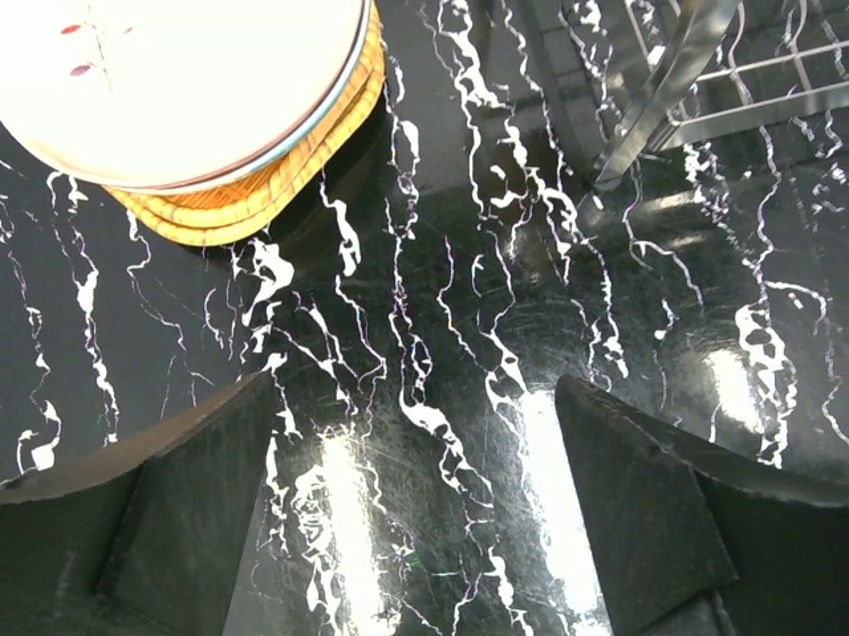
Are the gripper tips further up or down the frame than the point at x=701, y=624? Up.
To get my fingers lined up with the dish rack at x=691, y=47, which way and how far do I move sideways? Right 11.1 cm.
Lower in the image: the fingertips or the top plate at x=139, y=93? The fingertips.
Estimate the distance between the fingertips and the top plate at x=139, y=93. Approximately 23.5 cm.
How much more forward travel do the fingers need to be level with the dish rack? Approximately 14.3 cm.
